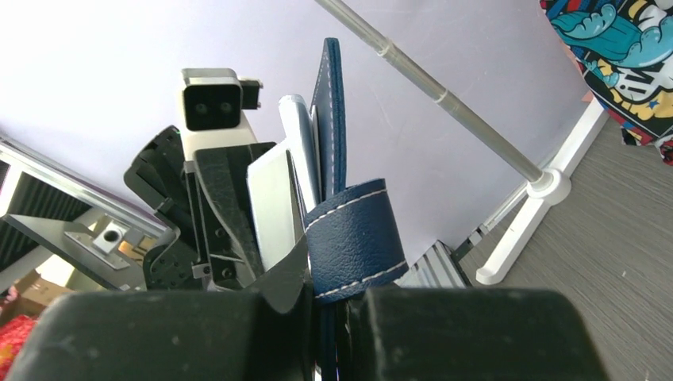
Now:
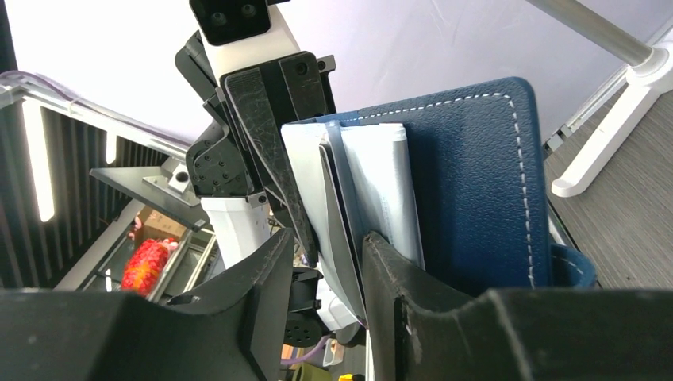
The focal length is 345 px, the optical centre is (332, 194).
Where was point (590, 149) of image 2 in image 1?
[504, 245]
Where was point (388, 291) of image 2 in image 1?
on the gripper
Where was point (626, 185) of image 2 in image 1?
[533, 276]
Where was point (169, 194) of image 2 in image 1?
[92, 252]
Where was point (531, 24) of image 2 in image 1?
[456, 140]
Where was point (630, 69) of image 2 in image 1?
[529, 184]
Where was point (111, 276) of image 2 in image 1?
out of view
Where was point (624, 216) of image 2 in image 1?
hidden
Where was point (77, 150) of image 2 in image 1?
out of view
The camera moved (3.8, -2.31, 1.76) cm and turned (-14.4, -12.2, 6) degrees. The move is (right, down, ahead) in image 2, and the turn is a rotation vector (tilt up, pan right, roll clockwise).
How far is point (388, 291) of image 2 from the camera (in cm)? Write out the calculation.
In image 1: it moves with the camera, so can't triangulate
Depth ≈ 7.9 cm
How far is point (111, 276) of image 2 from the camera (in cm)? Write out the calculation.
In image 1: out of view, so can't triangulate
Depth ≈ 377.6 cm
